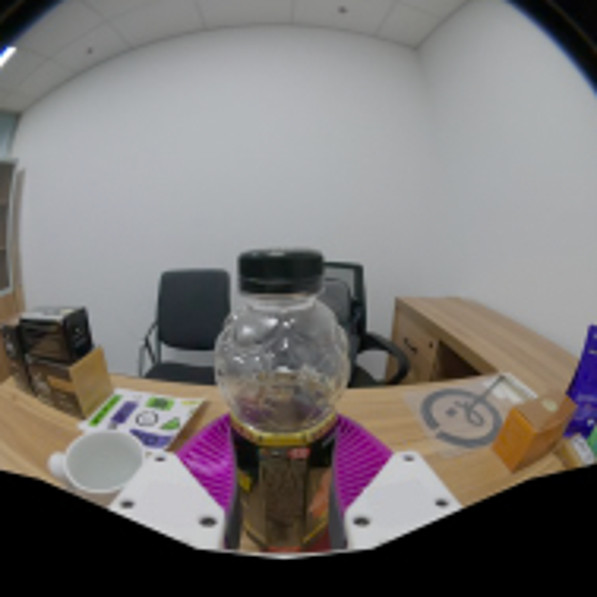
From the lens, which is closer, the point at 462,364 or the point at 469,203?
the point at 462,364

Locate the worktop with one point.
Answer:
(11, 424)

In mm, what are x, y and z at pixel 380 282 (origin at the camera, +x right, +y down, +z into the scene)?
(494, -97, 1609)

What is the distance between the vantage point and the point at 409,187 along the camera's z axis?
1.491 meters

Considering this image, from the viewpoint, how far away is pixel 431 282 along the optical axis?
64.15 inches

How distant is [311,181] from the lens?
1452mm

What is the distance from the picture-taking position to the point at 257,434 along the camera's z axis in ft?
0.319

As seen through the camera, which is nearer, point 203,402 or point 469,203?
point 203,402

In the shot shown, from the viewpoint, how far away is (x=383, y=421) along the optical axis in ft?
1.258

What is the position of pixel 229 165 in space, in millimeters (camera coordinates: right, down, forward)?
(-383, -752, 1395)

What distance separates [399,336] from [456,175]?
1.027 metres

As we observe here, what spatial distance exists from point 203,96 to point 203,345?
1.473 metres

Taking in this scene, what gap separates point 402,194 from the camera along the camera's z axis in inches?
58.98

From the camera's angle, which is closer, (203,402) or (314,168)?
(203,402)

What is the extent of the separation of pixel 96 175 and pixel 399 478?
203.5 cm

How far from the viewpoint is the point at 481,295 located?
1184 mm

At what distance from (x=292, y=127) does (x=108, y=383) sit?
1.528m

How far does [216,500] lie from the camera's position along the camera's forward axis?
0.217 feet
